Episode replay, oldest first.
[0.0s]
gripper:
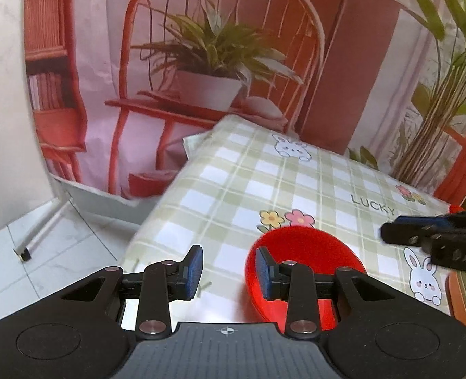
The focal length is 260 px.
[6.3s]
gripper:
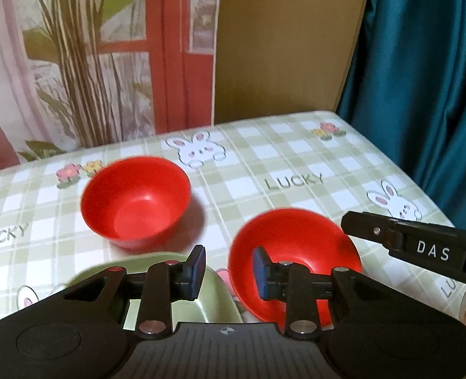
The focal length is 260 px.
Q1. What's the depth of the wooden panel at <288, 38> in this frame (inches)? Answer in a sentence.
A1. Along the camera's viewing axis, the wooden panel at <288, 38> is 14 in out.

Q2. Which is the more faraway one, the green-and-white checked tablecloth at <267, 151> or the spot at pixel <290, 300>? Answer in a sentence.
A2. Of the green-and-white checked tablecloth at <267, 151> and the spot at pixel <290, 300>, the more distant from the viewpoint is the green-and-white checked tablecloth at <267, 151>.

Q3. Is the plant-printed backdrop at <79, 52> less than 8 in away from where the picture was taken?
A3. No

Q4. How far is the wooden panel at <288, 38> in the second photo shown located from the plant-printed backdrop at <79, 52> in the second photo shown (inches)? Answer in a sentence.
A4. A string stretched from the wooden panel at <288, 38> in the second photo shown to the plant-printed backdrop at <79, 52> in the second photo shown would measure 12 in.

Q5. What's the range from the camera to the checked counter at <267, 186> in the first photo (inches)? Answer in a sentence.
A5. The camera is separated from the checked counter at <267, 186> in the first photo by 14 in.

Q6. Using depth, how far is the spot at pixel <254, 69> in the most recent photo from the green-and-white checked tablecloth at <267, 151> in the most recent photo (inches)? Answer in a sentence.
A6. The Euclidean distance from the spot at pixel <254, 69> in the most recent photo to the green-and-white checked tablecloth at <267, 151> in the most recent photo measures 6 in.

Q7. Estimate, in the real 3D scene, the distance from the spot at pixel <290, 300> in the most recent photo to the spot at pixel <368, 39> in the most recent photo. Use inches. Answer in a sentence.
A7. In the real scene, the spot at pixel <290, 300> in the most recent photo and the spot at pixel <368, 39> in the most recent photo are separated by 20 in, point to point.

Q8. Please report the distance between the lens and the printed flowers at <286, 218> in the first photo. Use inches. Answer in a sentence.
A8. Looking through the camera, the printed flowers at <286, 218> in the first photo is about 12 in away.

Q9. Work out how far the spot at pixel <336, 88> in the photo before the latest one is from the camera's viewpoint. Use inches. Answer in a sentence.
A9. In camera coordinates, the spot at pixel <336, 88> in the photo before the latest one has a depth of 17 in.

